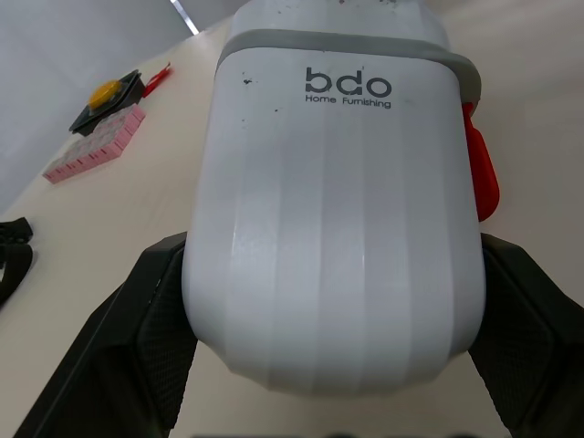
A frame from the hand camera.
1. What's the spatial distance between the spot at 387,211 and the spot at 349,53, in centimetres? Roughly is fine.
Straight line: 4 cm.
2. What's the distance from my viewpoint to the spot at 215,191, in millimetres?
About 72 mm from the camera.
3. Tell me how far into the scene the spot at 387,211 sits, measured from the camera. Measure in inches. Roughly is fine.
I'd estimate 3 in.
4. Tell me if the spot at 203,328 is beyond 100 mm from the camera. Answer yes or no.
no
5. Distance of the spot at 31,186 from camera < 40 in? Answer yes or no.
yes
